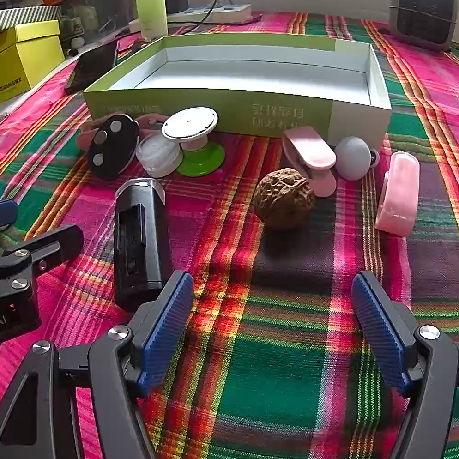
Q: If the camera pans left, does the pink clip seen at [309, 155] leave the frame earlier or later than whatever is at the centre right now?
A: earlier
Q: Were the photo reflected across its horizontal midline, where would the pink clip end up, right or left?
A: right
